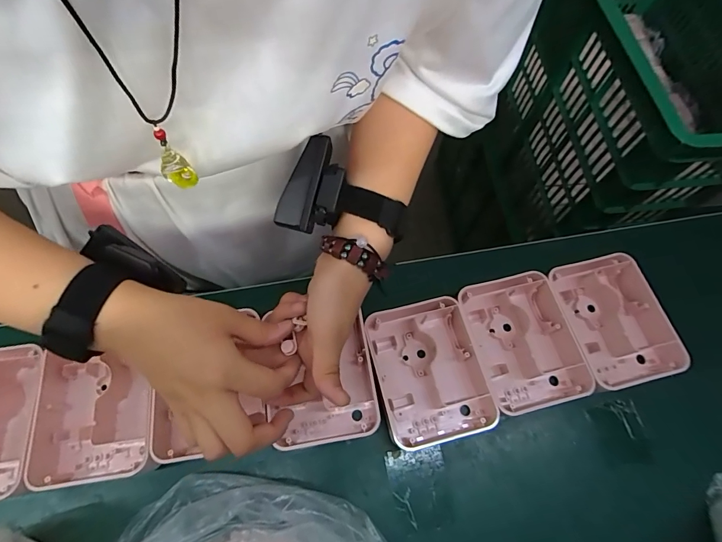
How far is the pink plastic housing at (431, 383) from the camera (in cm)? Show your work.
Endpoints: (412, 304), (450, 441)
Real span ≈ 13.9 cm
Span in pixels = √((450 − 412)² + (441 − 304)²) = 142 px
Focal length ≈ 390 px
Distance from the camera = focal length × real span / span in pixels = 390 × 13.9 / 142 = 38.2 cm
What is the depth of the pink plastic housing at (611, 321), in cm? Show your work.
Endpoints: (590, 259), (650, 381)
Real span ≈ 14.2 cm
Span in pixels = √((650 − 590)² + (381 − 259)²) = 136 px
Distance from the camera = focal length × real span / span in pixels = 390 × 14.2 / 136 = 40.7 cm
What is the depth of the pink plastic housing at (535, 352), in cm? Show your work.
Endpoints: (499, 279), (549, 406)
Real span ≈ 13.9 cm
Span in pixels = √((549 − 499)² + (406 − 279)²) = 136 px
Distance from the camera = focal length × real span / span in pixels = 390 × 13.9 / 136 = 39.9 cm
